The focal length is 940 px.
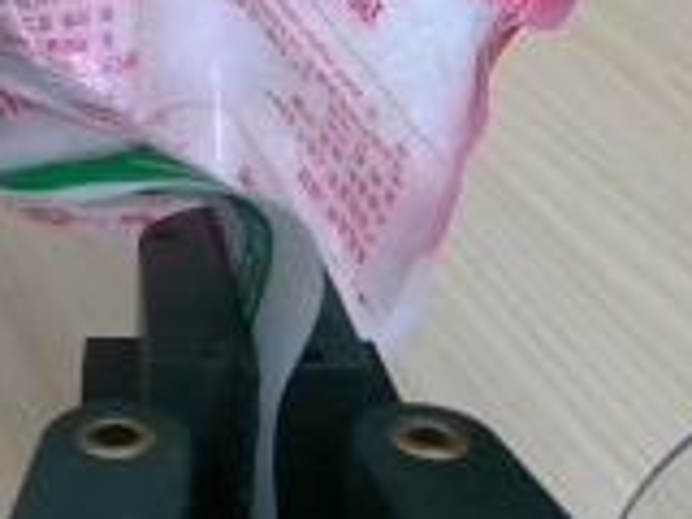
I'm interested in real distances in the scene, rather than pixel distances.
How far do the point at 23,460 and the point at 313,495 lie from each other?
21.0cm

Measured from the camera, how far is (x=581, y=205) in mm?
365

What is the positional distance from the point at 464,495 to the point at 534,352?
0.843 ft

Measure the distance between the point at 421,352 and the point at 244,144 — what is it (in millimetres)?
173

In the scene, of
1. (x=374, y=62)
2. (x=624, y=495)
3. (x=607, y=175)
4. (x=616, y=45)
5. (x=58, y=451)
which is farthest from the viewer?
(x=616, y=45)

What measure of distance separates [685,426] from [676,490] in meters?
0.02

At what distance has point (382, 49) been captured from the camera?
17.0 cm

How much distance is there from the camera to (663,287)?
0.35 metres

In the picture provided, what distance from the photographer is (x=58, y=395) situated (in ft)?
0.93

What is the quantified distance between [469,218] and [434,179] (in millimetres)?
184

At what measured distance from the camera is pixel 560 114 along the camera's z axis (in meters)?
0.39

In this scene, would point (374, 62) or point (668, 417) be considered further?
point (668, 417)

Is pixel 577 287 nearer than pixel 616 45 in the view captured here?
Yes

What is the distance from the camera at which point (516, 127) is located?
38.4 cm

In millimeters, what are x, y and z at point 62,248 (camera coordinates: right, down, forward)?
(-98, -4, 315)

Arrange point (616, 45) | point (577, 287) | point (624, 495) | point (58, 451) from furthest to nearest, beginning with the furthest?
point (616, 45) > point (577, 287) > point (624, 495) > point (58, 451)

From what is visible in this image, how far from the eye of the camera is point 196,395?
0.271ft

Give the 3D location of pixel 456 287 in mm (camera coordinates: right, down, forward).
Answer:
(35, 9, 333)

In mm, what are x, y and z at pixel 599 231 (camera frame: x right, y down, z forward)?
(86, -10, 359)

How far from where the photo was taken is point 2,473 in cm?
26.5

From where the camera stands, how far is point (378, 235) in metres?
0.17

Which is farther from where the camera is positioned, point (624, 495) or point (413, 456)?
point (624, 495)

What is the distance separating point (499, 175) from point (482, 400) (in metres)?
0.10
